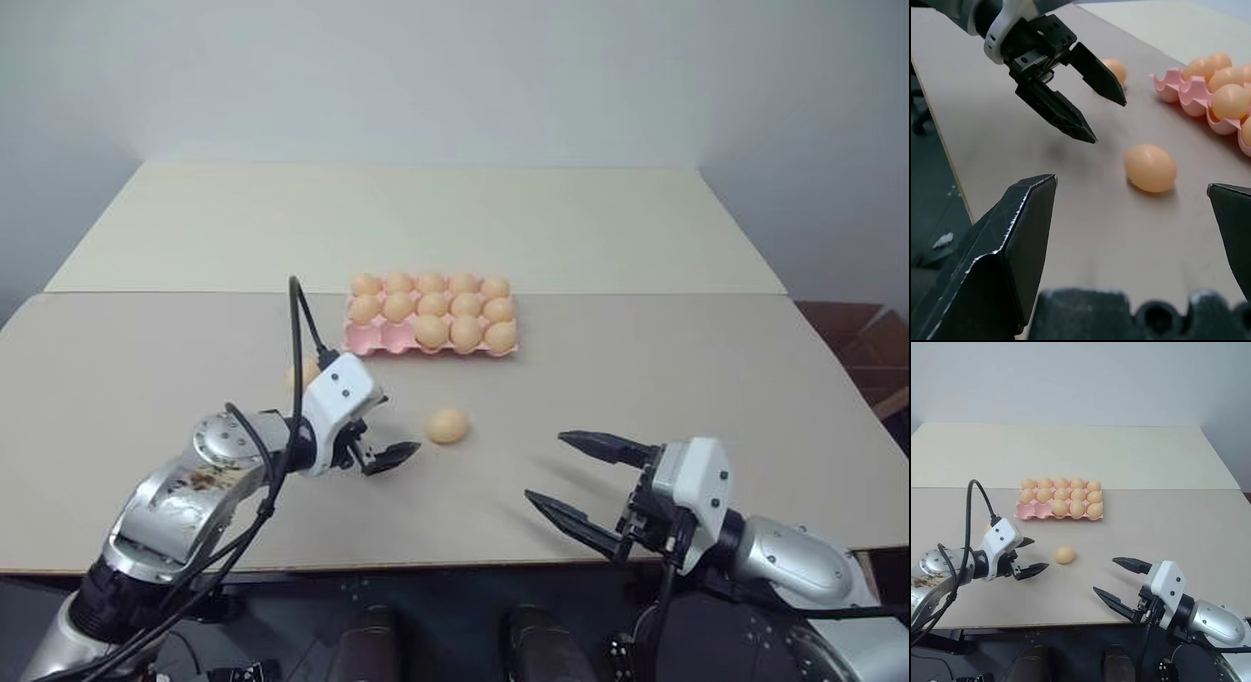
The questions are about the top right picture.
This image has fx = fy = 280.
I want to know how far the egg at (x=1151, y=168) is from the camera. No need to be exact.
Approximately 24 centimetres

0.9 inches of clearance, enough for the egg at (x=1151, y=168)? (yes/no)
No

